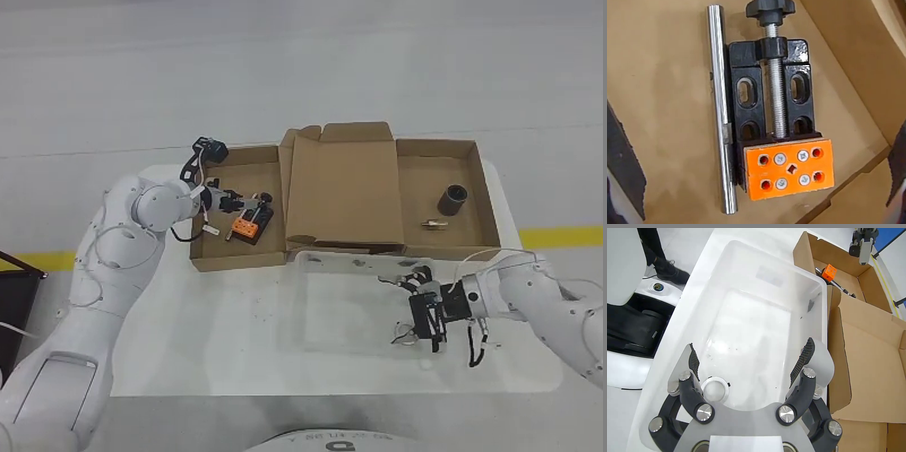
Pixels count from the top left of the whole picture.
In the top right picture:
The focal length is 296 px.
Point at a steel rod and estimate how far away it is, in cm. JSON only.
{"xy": [719, 108], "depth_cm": 20.8}
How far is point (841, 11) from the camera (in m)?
0.206
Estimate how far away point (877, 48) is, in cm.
19.7
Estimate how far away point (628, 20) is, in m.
0.208
